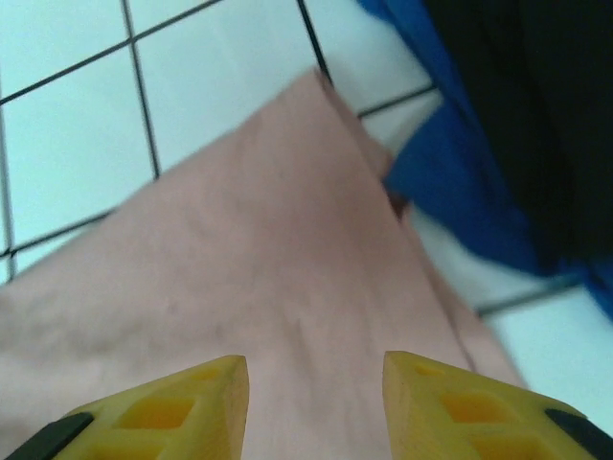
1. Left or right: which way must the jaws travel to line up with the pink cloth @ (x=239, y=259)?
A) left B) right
A
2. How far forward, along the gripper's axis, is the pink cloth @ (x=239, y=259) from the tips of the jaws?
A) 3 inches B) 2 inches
A
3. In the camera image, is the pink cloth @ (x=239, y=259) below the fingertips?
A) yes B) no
B
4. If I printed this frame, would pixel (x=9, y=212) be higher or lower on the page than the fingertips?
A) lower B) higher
B
